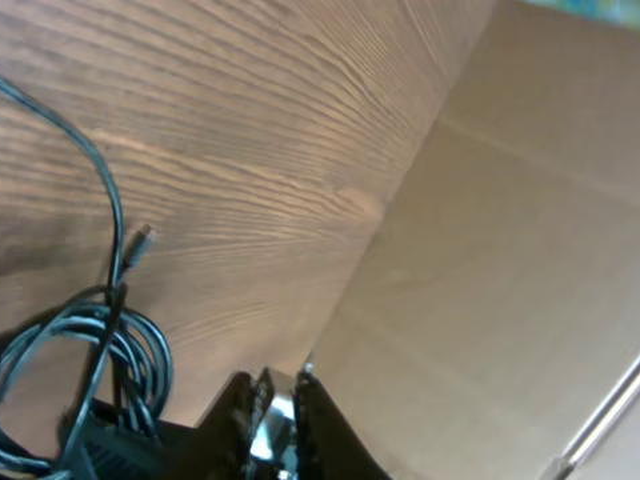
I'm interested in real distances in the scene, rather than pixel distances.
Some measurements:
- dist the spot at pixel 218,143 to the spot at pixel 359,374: 61.6 centimeters.
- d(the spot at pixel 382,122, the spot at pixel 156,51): 37.3 centimeters.
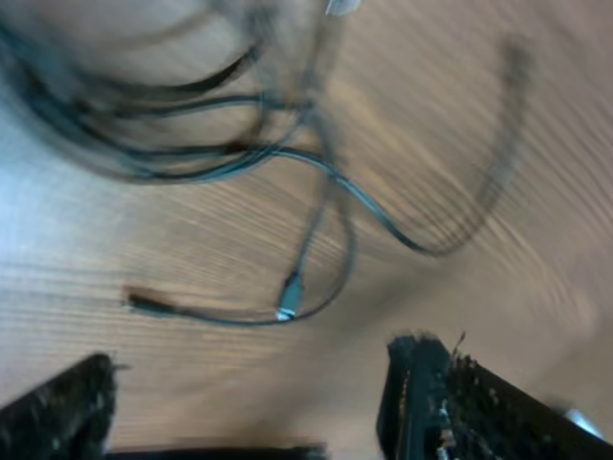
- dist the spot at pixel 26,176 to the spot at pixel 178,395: 23.3 centimeters.
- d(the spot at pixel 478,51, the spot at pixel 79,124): 23.2 centimeters.
